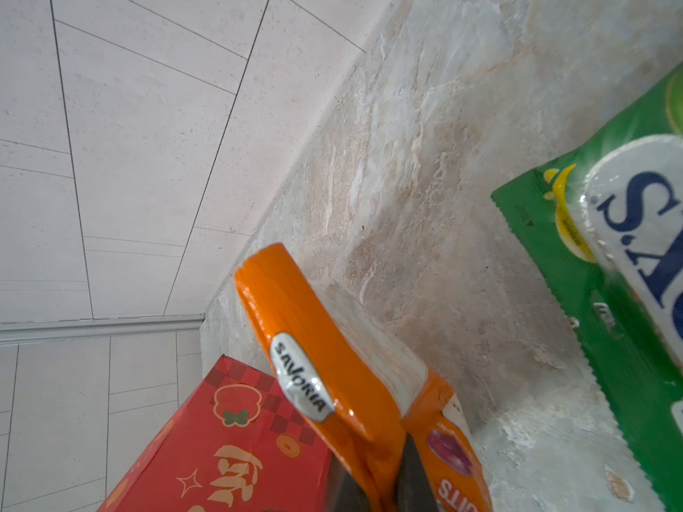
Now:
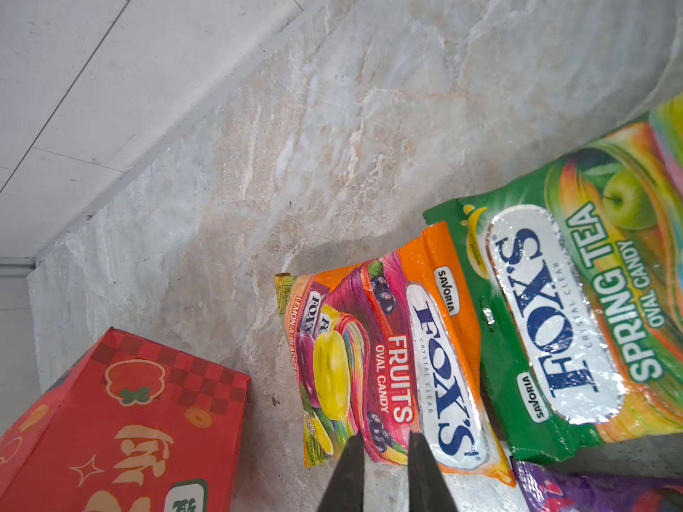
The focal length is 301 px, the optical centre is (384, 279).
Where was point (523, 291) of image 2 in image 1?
[655, 267]
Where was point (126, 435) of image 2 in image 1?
[223, 454]
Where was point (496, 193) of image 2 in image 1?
[588, 143]
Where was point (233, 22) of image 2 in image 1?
[311, 85]
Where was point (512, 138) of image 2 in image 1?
[606, 73]
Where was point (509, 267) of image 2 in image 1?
[625, 236]
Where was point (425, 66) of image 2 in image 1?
[480, 42]
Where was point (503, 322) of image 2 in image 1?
[631, 321]
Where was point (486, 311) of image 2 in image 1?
[600, 307]
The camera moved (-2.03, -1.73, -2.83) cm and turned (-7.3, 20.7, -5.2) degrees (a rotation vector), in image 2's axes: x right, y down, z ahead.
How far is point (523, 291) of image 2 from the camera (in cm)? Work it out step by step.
Same point in image 1: (655, 267)
Lens distortion: small
Without the rotation = (655, 267) rotated by (7.3, -20.7, 5.2) degrees = (504, 250)
Disparity in y = 250 − 291 = -41 px
Pixels from centre = 250 − 279 = -29 px
Depth = (focal length × move down − pixels from centre × move ahead) ÷ disparity = (301 × (-1.73) − (-29) × (-2.83)) ÷ (-41) = (-520.73 − 82.07) ÷ (-41) = -602.8 ÷ (-41) = 14.7 cm
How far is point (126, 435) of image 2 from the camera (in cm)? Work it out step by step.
Same point in image 1: (223, 454)
Lens distortion: small, but non-square pixels can throw off triangulation
Depth by eye ≈ 19.2 cm
